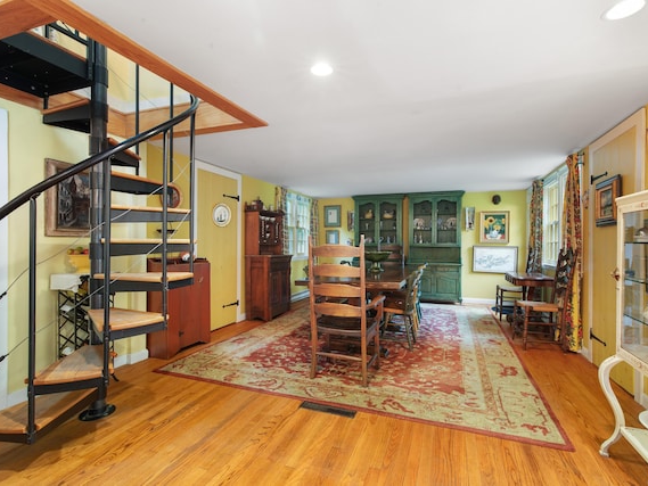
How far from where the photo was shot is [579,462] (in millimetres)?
1764

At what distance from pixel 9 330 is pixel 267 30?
8.91 ft

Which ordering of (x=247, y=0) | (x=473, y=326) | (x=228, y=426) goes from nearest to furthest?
(x=247, y=0) < (x=228, y=426) < (x=473, y=326)

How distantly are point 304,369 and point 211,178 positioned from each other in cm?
287

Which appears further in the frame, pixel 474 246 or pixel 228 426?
pixel 474 246

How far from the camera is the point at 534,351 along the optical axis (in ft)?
11.8

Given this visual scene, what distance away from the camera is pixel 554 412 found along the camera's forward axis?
2.28m

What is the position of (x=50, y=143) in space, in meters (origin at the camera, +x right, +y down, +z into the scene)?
(-2.16, -0.78, 2.55)

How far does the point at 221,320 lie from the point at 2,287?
2584mm

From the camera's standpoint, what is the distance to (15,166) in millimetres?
2326

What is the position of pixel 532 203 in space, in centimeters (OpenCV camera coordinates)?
(354, -68, 550)

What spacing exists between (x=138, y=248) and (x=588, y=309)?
422 cm

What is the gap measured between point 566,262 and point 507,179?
6.93 feet

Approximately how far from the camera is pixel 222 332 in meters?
4.33

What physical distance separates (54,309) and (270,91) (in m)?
2.45

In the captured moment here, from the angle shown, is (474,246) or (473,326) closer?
(473,326)

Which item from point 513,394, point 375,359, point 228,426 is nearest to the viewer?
point 228,426

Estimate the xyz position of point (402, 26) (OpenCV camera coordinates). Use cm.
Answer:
(38, -105, 157)

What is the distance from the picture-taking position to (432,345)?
3776 millimetres

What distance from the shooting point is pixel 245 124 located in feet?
9.36

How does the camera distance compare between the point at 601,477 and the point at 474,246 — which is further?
the point at 474,246

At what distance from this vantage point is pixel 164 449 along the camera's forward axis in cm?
189

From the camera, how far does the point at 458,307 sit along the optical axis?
19.9 ft
